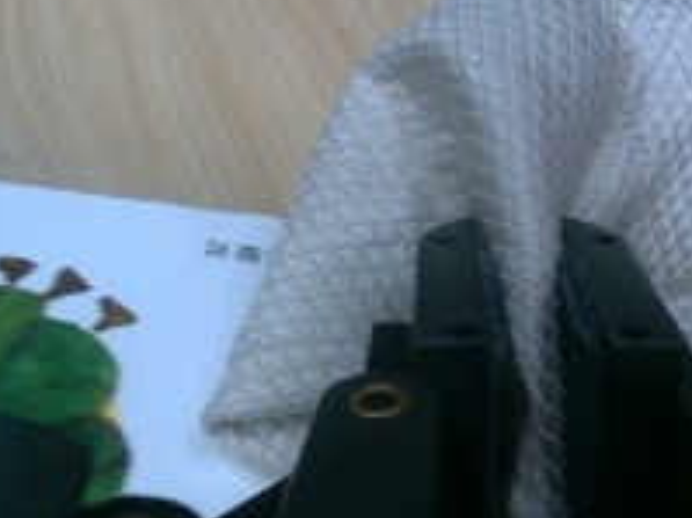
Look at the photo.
Tell which is farther away: the spot at pixel 1,304 or the spot at pixel 81,488.
spot at pixel 1,304
Q: distance between the spot at pixel 558,450 and the white cloth near 592,116 in centimeters? Roughly is fine. Just the number.
5
From where this photo was taken, how far away is the white cloth near 592,116 in centimeters? Roughly is fine. Just the number.
11
